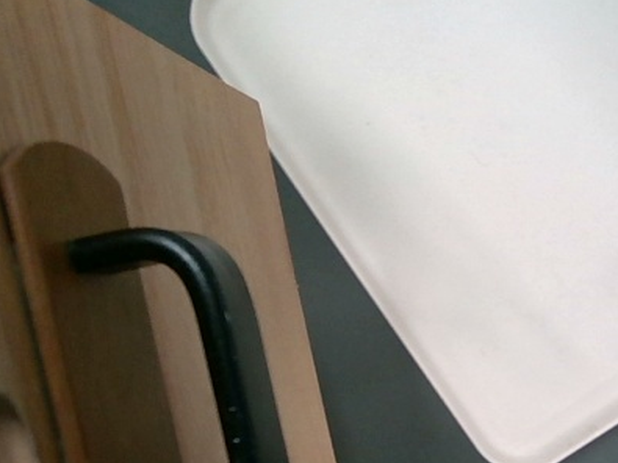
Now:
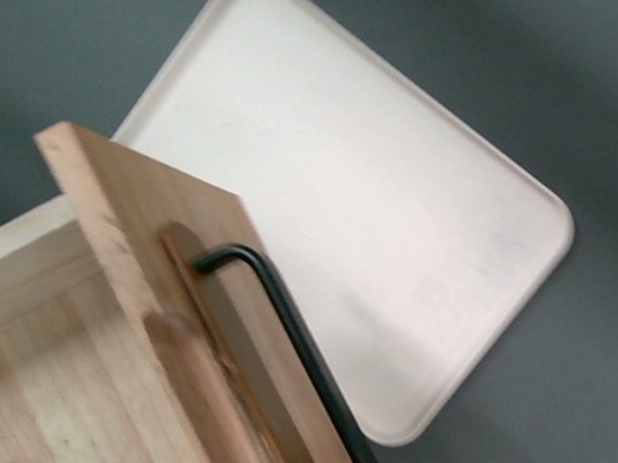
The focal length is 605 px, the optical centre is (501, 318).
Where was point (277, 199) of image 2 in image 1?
[447, 91]
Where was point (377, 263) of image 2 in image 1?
[561, 221]
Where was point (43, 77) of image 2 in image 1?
out of view
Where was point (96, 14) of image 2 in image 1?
out of view
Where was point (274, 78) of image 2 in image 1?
out of view
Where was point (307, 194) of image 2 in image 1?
[491, 96]
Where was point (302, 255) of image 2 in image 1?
[460, 180]
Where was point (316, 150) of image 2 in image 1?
[522, 37]
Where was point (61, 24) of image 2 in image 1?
out of view
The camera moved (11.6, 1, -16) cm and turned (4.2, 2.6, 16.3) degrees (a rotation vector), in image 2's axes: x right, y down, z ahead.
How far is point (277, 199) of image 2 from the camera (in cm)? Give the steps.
In image 1: (447, 91)
Lens distortion: small
Corrected for the turn = (447, 91) rotated by (-4.2, -2.6, -16.3) degrees = (367, 166)
Disparity in x = 367 - 277 = 90 px
Pixels from centre = 367 - 501 = -134 px
Depth = (focal length * move right - pixels from centre * move ahead) / disparity = (605 * 11.6 - (-134) * (-16)) / 90 = (7018 - 2144) / 90 = 4874 / 90 = 54.2 cm
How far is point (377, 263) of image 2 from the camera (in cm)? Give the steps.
In image 1: (561, 221)
Lens distortion: small
Corrected for the turn = (561, 221) rotated by (-4.2, -2.6, -16.3) degrees = (510, 257)
Disparity in x = 510 - 377 = 133 px
Pixels from centre = 510 - 501 = 9 px
Depth = (focal length * move right - pixels from centre * move ahead) / disparity = (605 * 11.6 - 9 * (-16)) / 133 = (7018 - (-144)) / 133 = 7162 / 133 = 53.8 cm
